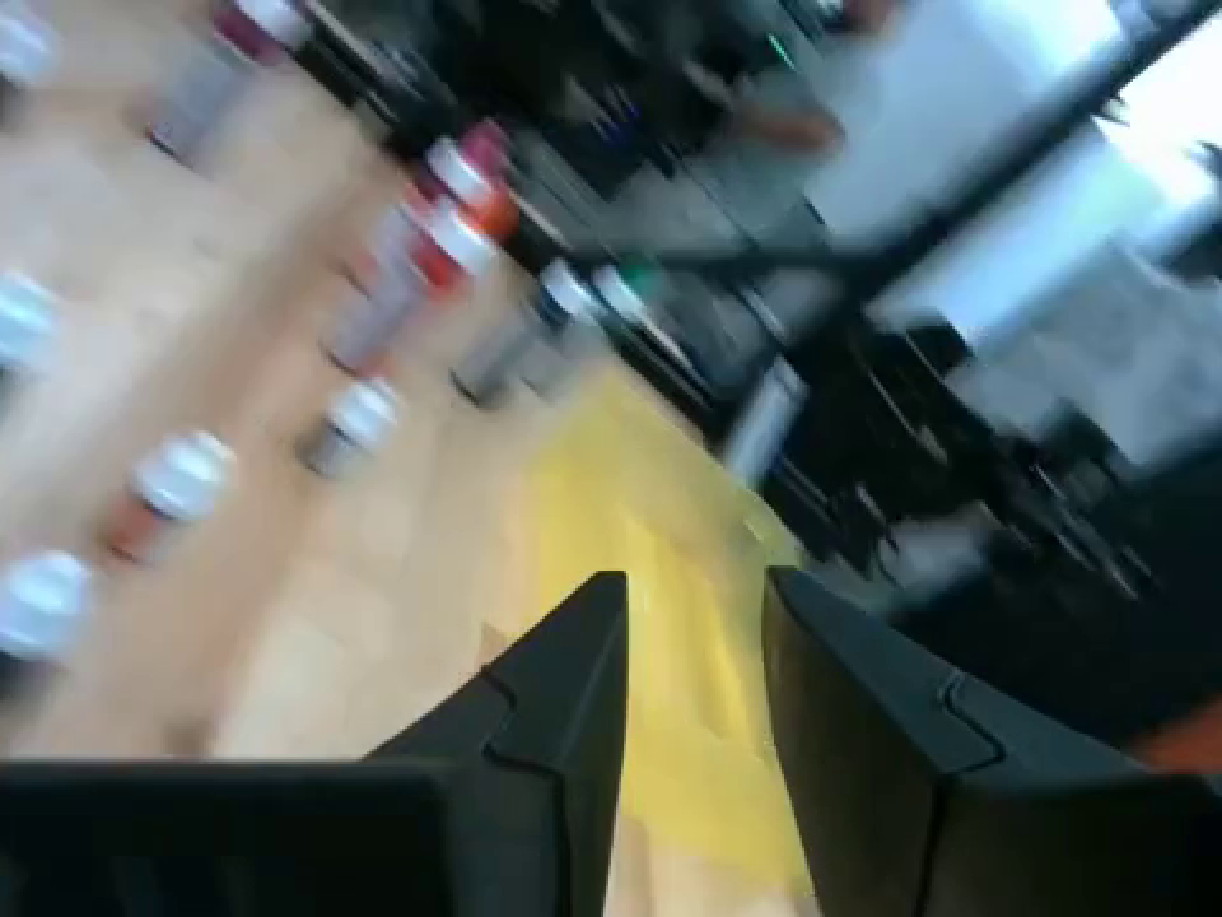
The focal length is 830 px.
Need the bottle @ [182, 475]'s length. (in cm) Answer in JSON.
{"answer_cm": 4.6}

